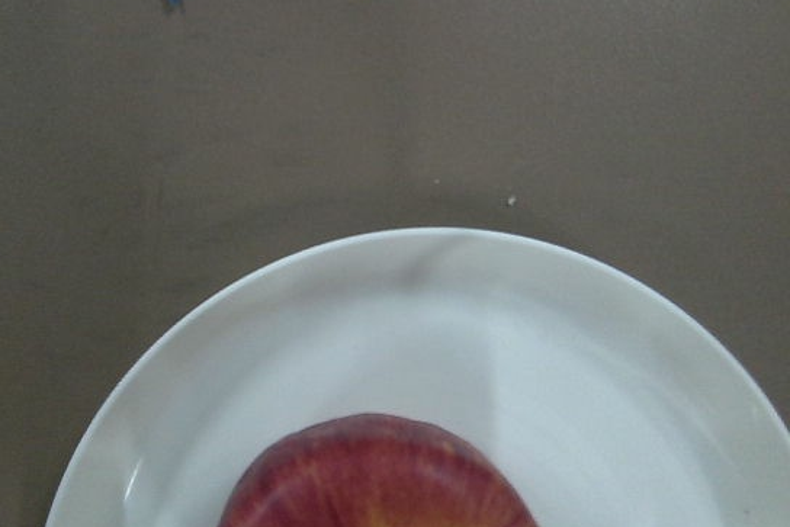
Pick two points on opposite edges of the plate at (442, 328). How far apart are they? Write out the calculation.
Physical size ~ 15.7 cm
Opposite edges: (96, 415), (776, 415)
Size in pixels = 776 - 96 = 680 px
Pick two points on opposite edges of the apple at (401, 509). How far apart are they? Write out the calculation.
Physical size ~ 5.7 cm
Opposite edges: (227, 509), (524, 509)
Size in pixels = 524 - 227 = 297 px
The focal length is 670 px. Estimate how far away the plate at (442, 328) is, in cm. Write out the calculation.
Distance from the camera = focal length * physical size / size in pixels = 670 * 15.7 / 680 = 15.5 cm
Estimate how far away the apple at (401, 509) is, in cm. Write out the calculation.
Distance from the camera = focal length * physical size / size in pixels = 670 * 5.7 / 297 = 12.9 cm
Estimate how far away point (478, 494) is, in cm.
12.5
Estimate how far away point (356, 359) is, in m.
0.17
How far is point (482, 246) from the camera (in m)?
0.16
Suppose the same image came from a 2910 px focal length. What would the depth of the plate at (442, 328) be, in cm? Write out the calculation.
Distance from the camera = focal length * physical size / size in pixels = 2910 * 15.7 / 680 = 67.2 cm
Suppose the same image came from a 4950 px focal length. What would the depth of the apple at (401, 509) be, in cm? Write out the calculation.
Distance from the camera = focal length * physical size / size in pixels = 4950 * 5.7 / 297 = 95.0 cm
